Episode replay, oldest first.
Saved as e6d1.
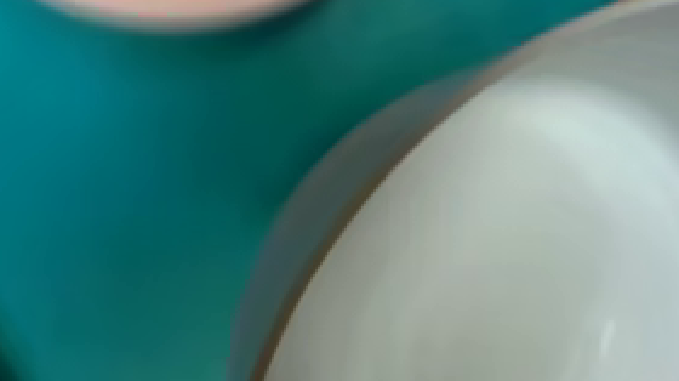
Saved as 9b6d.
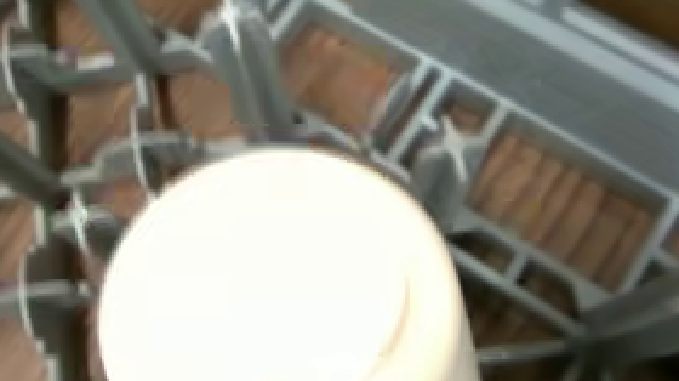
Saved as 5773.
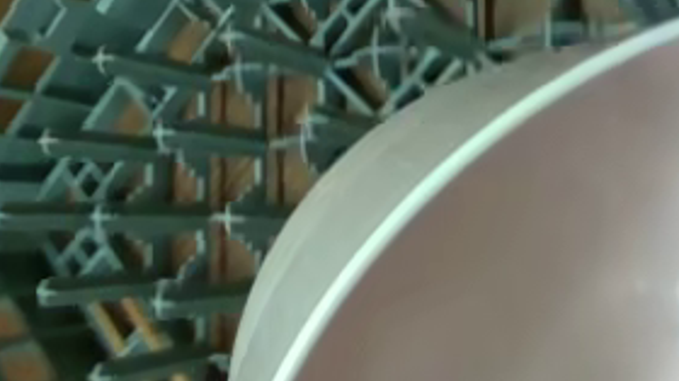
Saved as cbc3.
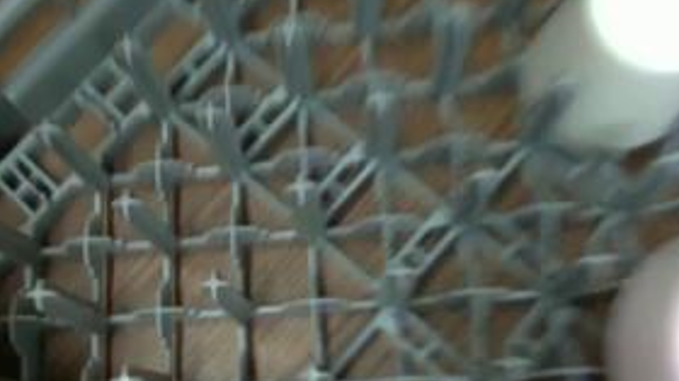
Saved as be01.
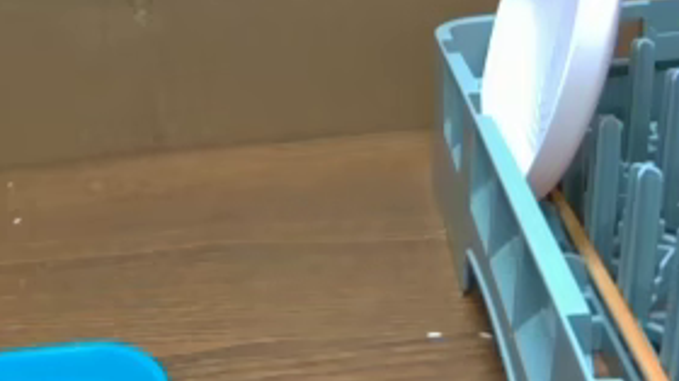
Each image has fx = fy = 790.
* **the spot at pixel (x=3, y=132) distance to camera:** 628 mm.
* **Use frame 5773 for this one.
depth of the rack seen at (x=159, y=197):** 444 mm.
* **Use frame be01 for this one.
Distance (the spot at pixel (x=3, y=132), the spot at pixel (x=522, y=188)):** 472 mm.
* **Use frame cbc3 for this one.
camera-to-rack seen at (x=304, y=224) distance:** 402 mm.
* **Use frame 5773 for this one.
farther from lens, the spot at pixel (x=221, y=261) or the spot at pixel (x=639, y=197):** The spot at pixel (x=221, y=261).
